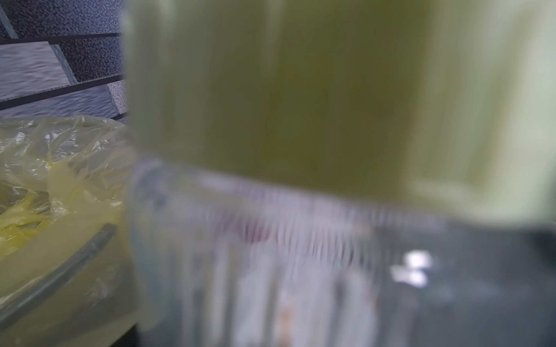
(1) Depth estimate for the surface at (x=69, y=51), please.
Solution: 44.0 cm
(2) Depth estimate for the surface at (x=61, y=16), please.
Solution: 41.6 cm
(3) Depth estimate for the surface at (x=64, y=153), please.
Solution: 20.7 cm
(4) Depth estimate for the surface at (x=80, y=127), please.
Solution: 20.9 cm
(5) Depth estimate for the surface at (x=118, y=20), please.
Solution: 51.3 cm
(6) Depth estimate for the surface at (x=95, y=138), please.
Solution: 21.2 cm
